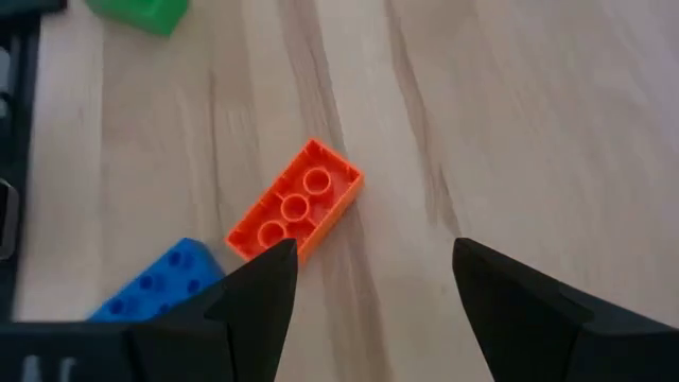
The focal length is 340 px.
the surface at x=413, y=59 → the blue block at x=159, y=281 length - 18 cm.
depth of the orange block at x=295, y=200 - 16 cm.
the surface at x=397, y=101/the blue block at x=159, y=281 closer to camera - The blue block at x=159, y=281.
